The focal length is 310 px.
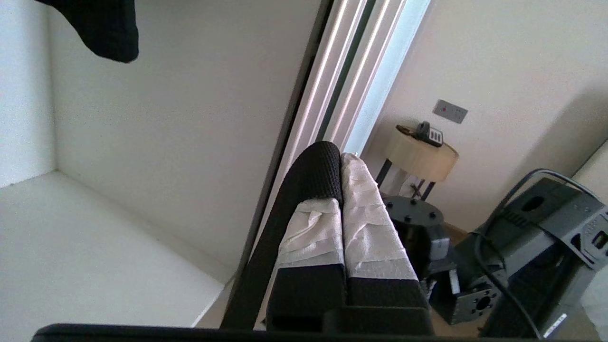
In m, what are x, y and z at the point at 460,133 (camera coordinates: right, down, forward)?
(1.024, -0.278, 2.018)

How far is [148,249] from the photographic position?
1.934ft

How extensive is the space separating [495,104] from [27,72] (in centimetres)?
216.7

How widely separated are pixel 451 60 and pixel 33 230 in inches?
82.86

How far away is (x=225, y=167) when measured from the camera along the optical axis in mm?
523

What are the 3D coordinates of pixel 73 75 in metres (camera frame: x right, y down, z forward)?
(-0.421, -0.182, 0.557)

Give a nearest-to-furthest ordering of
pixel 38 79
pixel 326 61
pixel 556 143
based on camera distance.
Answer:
1. pixel 326 61
2. pixel 38 79
3. pixel 556 143

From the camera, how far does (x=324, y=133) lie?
42.2 centimetres

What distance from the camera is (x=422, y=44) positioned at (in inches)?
75.44

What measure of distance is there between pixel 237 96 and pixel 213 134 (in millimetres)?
80

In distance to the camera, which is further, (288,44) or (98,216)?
(98,216)

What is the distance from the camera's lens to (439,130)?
2015 mm

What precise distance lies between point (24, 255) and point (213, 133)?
369 mm

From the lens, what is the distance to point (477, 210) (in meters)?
2.158

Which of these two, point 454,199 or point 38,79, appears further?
point 454,199

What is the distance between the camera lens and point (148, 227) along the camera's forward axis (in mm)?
626

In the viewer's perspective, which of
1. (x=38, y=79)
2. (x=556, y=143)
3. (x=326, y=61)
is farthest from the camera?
(x=556, y=143)

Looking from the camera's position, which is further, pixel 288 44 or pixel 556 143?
pixel 556 143

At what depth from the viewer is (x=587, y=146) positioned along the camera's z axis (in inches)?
71.36

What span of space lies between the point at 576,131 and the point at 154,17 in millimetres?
2273

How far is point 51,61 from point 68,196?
0.857ft

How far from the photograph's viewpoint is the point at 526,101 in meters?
1.841

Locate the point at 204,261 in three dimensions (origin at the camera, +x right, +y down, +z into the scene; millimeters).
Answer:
(-202, 172, 617)
